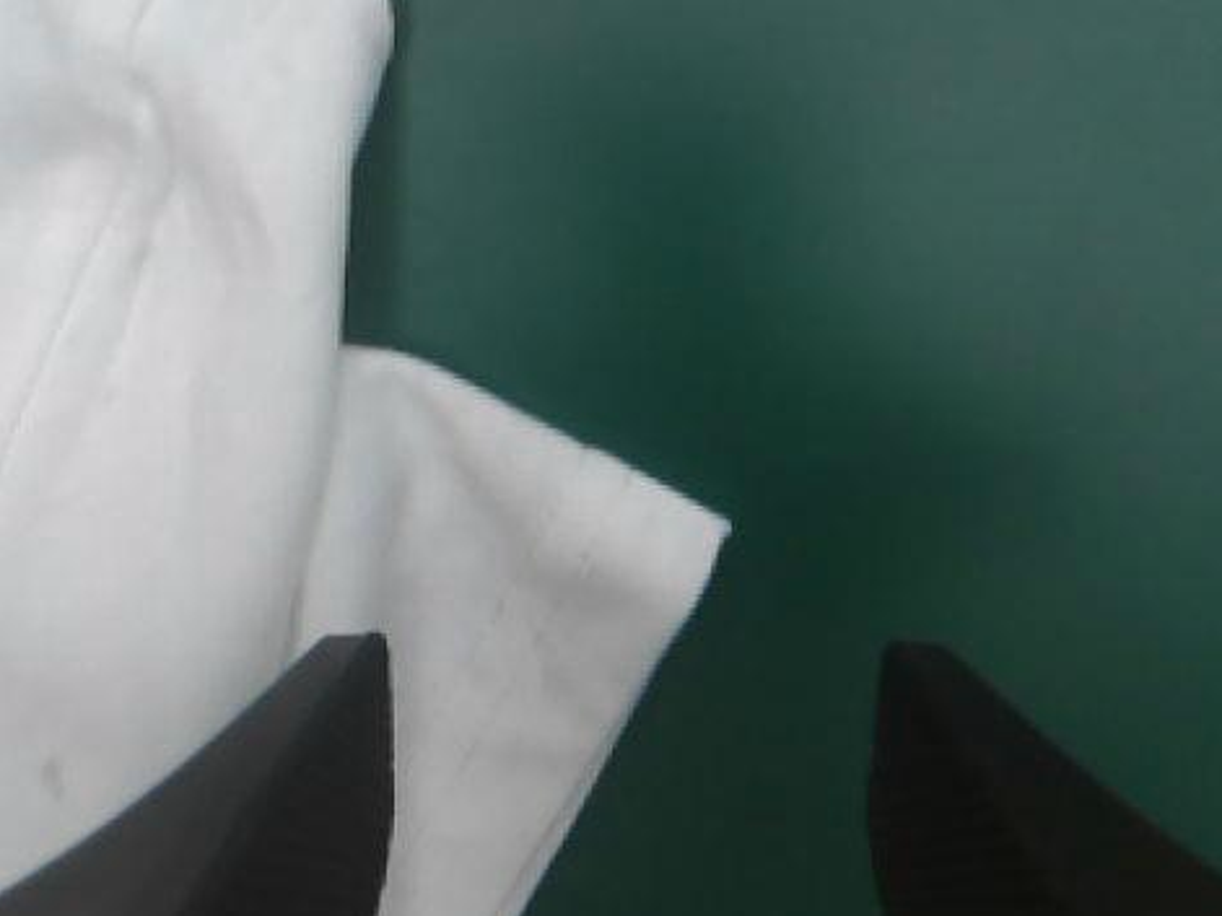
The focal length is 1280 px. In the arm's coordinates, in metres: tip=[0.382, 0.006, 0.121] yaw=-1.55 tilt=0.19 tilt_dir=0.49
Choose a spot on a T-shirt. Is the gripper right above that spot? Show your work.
T-shirt: at (24, 351)
Spot straight below the gripper: (657, 581)
Gap right in the picture ≈ -0.083 m
Gap up in the picture ≈ 0.027 m
Picture right, in the arm's axes = (cos(yaw), sin(yaw)) = (cos(-1.55), sin(-1.55)) = (0.021, -1.000)
Picture up, in the arm's axes = (-sin(yaw), cos(yaw)) = (1.000, 0.021)
Move = gap right * picture right + gap up * picture up = -0.083 * (0.021, -1.000) + 0.027 * (1.000, 0.021) = (0.025, 0.084) m
Target = tip + move = (0.382, 0.006) + (0.025, 0.084) = (0.407, 0.090) m
Distance to move = sqrt(0.025^2 + 0.084^2) = 0.088 m
Lined up (within 0.02 m)? 0.088 >= 0.02, so no
